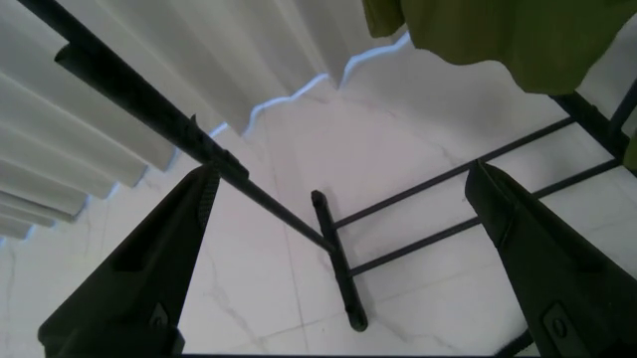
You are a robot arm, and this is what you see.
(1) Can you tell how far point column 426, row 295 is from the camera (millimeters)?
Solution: 773
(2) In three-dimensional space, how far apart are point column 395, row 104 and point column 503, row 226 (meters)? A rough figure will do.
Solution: 0.95
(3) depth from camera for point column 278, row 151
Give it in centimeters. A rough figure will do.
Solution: 117
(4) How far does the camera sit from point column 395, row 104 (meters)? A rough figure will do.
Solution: 1.06
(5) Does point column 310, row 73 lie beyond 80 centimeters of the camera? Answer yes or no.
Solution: Yes
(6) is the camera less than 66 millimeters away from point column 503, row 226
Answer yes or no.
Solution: No
